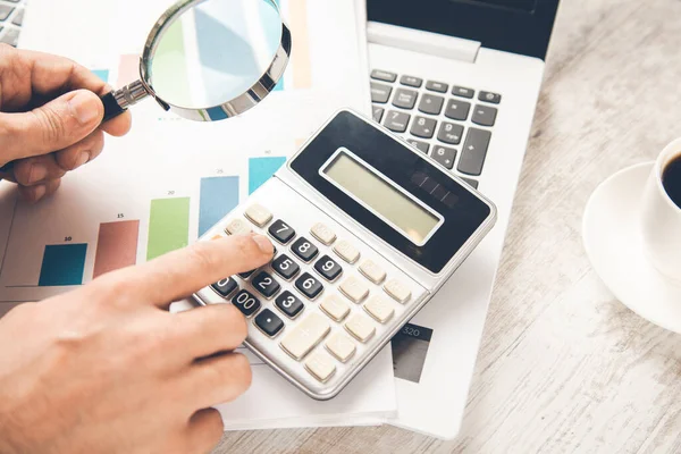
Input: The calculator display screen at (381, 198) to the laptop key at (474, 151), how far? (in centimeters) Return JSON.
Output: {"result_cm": 7.4}
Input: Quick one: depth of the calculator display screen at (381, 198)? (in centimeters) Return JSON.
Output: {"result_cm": 57.5}
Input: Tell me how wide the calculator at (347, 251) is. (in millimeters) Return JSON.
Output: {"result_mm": 111}
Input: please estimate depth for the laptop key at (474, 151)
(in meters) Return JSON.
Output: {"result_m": 0.610}
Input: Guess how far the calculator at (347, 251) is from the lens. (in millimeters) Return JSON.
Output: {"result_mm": 559}
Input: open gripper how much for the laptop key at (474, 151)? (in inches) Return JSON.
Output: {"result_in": 0.6}
